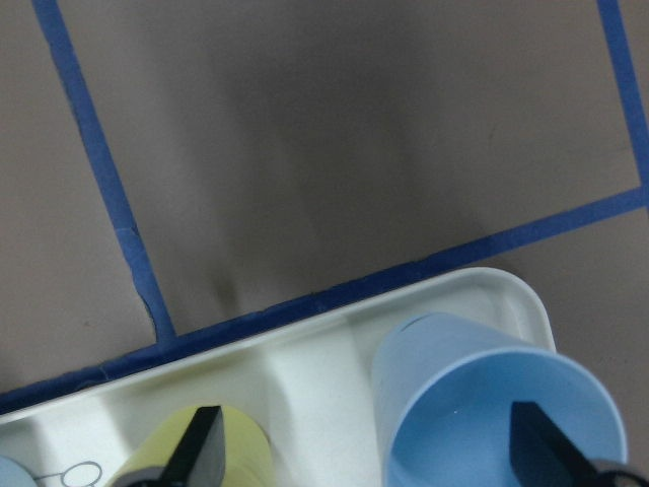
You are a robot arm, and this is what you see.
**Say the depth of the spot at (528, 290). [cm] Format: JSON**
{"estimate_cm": 21.3}

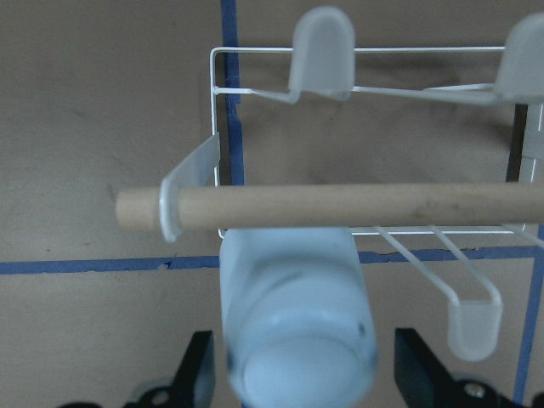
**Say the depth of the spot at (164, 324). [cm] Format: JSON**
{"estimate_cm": 32.0}

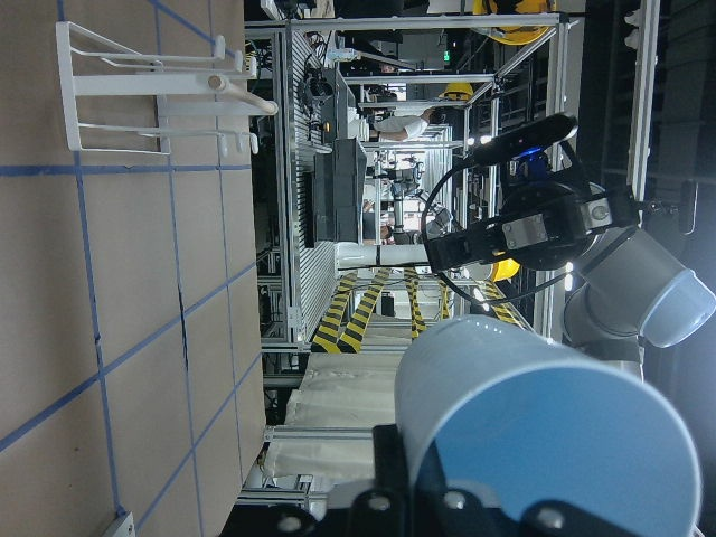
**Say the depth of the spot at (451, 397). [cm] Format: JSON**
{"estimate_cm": 13.7}

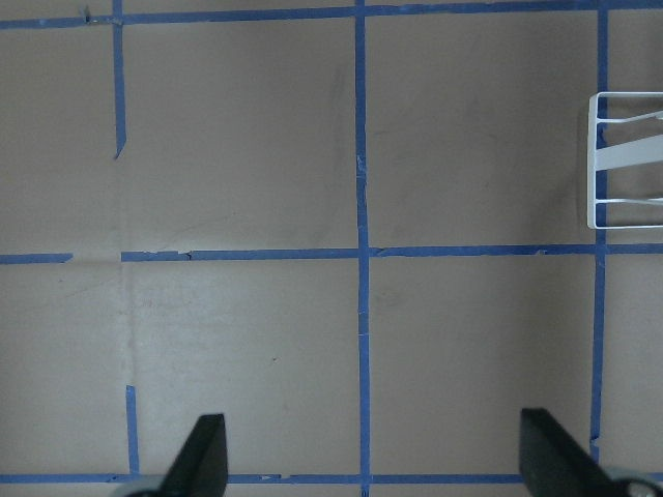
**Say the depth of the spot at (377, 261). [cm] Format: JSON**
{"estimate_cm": 49.2}

